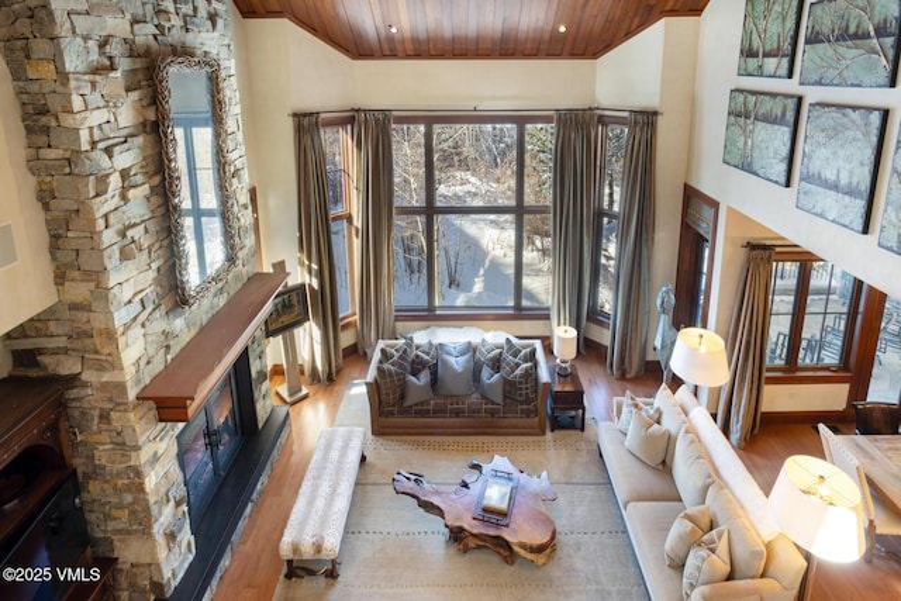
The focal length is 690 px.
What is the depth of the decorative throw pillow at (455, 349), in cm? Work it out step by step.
Opposite edges: (437, 350), (473, 347)
Real size ≈ 40.0 cm
Size in pixels = √((473 - 437)² + (350 - 347)²) = 36 px
Distance = focal length · real size / size in pixels = 690 · 40.0 / 36 = 766.7 cm
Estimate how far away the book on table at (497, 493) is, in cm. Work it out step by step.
Opposite edges: (502, 471), (493, 514)
Real size ≈ 36.9 cm
Size in pixels = √((502 - 493)² + (514 - 471)²) = 44 px
Distance = focal length · real size / size in pixels = 690 · 36.9 / 44 = 578.7 cm
